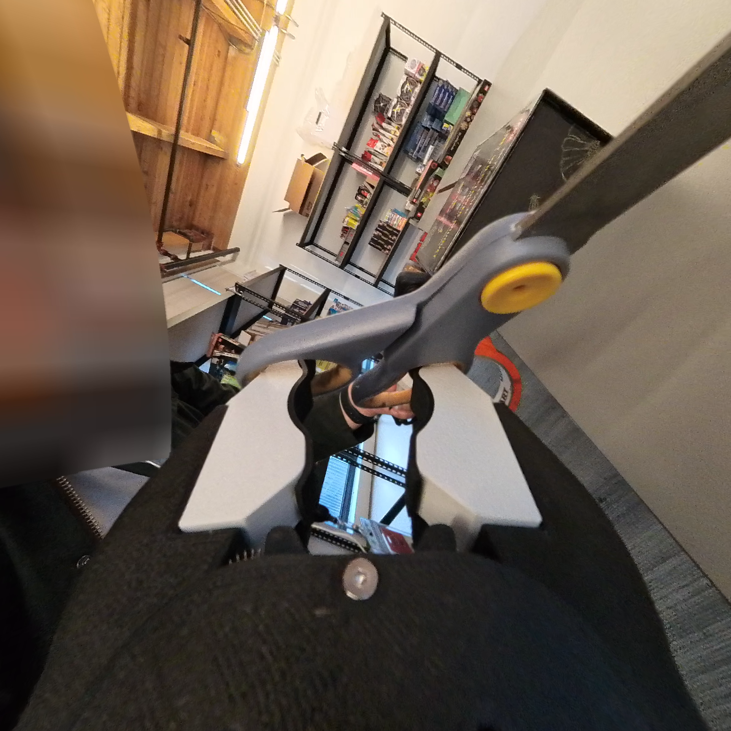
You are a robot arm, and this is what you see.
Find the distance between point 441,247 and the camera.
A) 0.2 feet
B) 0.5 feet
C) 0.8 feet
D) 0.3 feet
C
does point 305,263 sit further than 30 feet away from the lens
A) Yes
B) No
B
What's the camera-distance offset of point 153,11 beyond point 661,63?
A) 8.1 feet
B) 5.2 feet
A
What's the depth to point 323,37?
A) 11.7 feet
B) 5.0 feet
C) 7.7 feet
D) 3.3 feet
A
